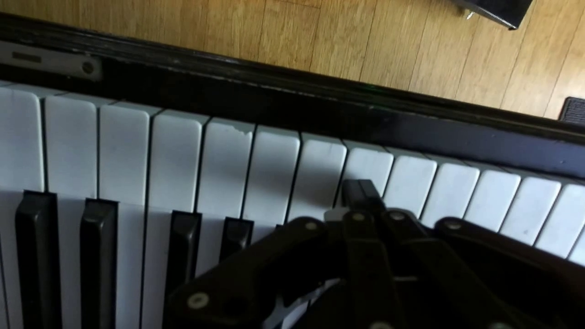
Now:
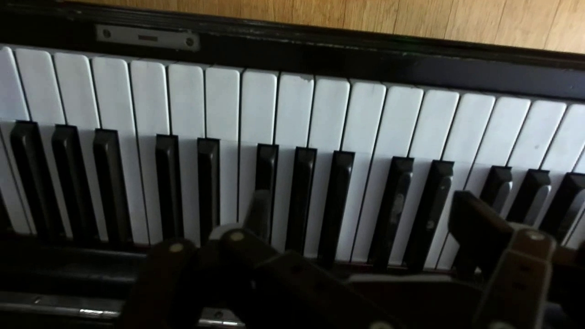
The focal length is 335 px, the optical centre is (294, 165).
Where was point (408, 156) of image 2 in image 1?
hidden
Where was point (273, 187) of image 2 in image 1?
[191, 271]
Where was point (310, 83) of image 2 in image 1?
[247, 135]
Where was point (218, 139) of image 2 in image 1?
[115, 201]
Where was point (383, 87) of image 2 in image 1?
[342, 147]
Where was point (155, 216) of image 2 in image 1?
[20, 302]
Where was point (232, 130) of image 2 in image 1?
[136, 190]
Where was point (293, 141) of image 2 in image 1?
[222, 210]
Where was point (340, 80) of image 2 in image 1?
[288, 135]
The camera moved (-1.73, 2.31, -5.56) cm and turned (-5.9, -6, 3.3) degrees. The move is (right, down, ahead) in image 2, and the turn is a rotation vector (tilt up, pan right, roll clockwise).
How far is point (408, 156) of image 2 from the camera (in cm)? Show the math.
Match in image 1: hidden, so can't triangulate
Depth by eye ≈ 23.5 cm
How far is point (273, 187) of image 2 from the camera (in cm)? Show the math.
Match in image 1: (191, 271)
Lens distortion: small
Without the rotation = (191, 271) rotated by (5.9, 6, -3.3) degrees = (235, 236)
Parallax in y = 236 − 187 = 49 px
Pixels from centre = 236 − 165 = 71 px
Depth = (focal length × move down − pixels from centre × move ahead) ÷ parallax = (335 × 2.31 − 71 × (-5.56)) ÷ 49 = (773.85 − (-394.76)) ÷ 49 = 1168.61 ÷ 49 = 23.8 cm
